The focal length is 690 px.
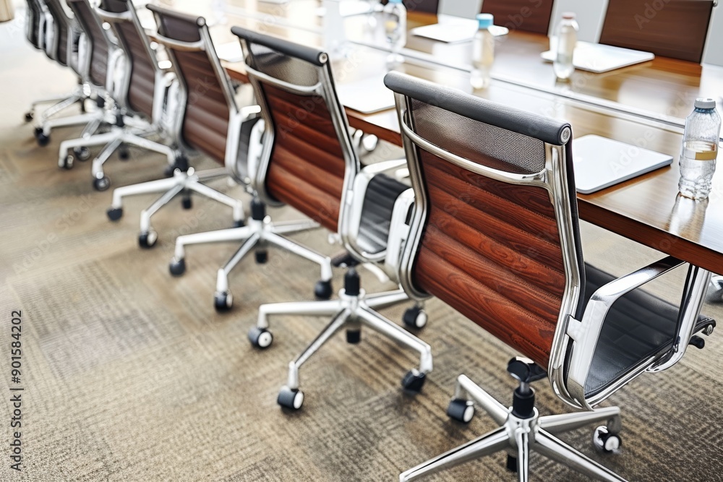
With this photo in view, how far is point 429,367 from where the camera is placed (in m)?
2.14

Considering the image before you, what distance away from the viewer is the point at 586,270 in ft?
5.55

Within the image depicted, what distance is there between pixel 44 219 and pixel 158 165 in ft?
2.60

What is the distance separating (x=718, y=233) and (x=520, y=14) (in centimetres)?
223

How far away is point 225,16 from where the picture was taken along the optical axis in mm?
3939

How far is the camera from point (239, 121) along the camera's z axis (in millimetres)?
2312

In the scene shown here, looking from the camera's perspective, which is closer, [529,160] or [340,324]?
[529,160]

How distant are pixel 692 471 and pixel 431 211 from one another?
1018mm

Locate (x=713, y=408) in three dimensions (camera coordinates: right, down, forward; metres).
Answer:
(1.06, 0.50, 2.08)

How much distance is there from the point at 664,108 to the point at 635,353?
996 mm

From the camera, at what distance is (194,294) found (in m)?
2.73

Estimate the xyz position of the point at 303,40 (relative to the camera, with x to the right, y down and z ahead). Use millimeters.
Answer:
(-274, -944, 3273)

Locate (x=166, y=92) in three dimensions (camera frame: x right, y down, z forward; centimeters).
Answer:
(-84, -64, 301)

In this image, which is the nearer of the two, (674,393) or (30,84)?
(674,393)

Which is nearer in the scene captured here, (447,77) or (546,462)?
(546,462)

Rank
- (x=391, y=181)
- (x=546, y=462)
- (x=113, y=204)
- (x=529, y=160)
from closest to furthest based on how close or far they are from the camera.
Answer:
(x=529, y=160), (x=546, y=462), (x=391, y=181), (x=113, y=204)

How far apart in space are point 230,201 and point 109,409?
1.24 m

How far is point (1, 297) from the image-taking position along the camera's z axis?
2709 millimetres

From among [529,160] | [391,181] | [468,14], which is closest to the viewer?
[529,160]

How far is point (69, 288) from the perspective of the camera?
2775 mm

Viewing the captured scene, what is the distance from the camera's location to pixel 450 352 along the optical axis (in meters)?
2.36

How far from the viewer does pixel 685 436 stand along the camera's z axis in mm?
1976

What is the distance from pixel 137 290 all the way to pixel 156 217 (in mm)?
684
